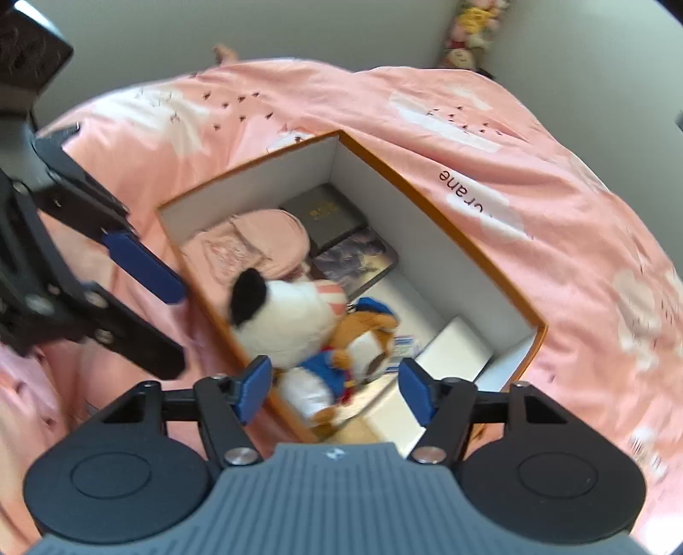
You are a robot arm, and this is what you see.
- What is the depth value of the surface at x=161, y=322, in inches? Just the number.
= 10.8
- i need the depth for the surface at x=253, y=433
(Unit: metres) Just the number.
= 0.264
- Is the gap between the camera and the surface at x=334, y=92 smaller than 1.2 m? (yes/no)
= yes
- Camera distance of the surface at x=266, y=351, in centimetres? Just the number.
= 24.9
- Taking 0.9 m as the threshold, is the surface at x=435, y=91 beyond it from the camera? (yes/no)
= no
